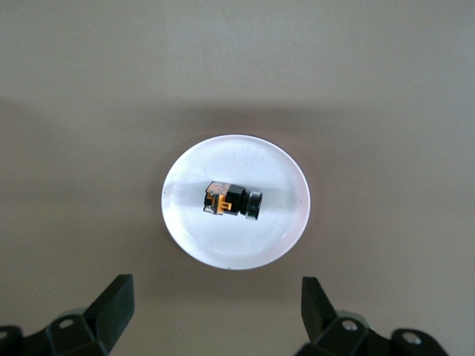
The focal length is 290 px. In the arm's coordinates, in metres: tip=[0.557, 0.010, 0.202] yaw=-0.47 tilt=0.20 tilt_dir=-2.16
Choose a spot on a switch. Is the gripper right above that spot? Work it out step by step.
Switch: at (233, 202)
Where the gripper would land: (232, 174)
Gap right in the picture ≈ 0.002 m
Gap up in the picture ≈ -0.022 m
Picture right, in the arm's axes = (cos(yaw), sin(yaw)) = (cos(-0.47), sin(-0.47)) = (0.892, -0.453)
Picture up, in the arm's axes = (-sin(yaw), cos(yaw)) = (0.453, 0.892)
Move = gap right * picture right + gap up * picture up = 0.002 * (0.892, -0.453) + (-0.022) * (0.453, 0.892) = (-0.008, -0.021) m
Goal = tip + move = (0.557, 0.010) + (-0.008, -0.021) = (0.549, -0.011) m
Length of the move = sqrt((-0.008)^2 + (-0.021)^2) = 0.022 m
Lined up (within 0.02 m)? 0.022 >= 0.02, so no
